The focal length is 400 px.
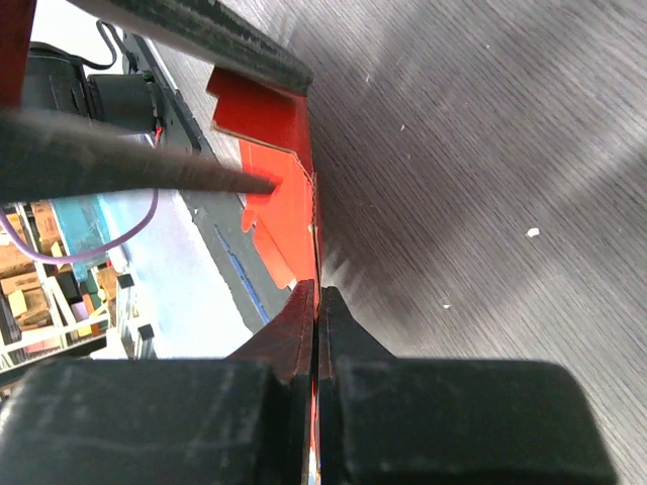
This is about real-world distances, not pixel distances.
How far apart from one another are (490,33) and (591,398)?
0.153 m

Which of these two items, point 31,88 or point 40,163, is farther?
point 31,88

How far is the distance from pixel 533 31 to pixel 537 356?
5.23 inches

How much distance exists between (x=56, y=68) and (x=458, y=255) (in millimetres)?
372

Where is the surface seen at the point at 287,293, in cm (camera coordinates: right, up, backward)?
(-3.1, -4.2, -32.7)

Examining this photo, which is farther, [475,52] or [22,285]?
[22,285]

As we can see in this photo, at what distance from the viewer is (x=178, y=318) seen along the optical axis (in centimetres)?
60.3

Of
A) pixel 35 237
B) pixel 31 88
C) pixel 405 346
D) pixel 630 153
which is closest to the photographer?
pixel 630 153

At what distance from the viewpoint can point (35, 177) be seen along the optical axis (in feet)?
0.251

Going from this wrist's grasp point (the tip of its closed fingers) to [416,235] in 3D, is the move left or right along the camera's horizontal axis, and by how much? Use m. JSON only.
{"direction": "right", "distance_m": 0.051}

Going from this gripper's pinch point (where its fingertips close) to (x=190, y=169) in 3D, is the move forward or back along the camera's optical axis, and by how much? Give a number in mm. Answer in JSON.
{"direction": "back", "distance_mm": 51}

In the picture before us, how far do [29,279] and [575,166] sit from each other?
426.2 centimetres

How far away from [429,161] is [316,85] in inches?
3.60

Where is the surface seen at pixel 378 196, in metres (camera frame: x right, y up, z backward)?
(0.030, 0.026, -0.224)

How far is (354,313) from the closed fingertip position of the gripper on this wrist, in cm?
12.6

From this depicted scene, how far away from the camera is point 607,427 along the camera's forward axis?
0.522 feet

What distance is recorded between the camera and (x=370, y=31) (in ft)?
0.653

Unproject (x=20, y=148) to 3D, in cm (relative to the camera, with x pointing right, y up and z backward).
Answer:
(-5.6, 1.7, -7.2)

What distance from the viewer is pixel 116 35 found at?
47.8 centimetres

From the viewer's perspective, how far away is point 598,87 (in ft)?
0.436

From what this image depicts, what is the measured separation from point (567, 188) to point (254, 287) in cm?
28.2

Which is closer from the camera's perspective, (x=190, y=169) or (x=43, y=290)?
(x=190, y=169)

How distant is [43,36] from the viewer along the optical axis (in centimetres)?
61.7

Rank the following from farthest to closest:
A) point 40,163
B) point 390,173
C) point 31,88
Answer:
1. point 31,88
2. point 390,173
3. point 40,163

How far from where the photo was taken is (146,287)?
71.8 centimetres

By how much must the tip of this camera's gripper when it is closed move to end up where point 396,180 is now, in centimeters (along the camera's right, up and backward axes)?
(4.1, 5.1, -6.1)

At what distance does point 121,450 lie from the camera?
1.18 inches
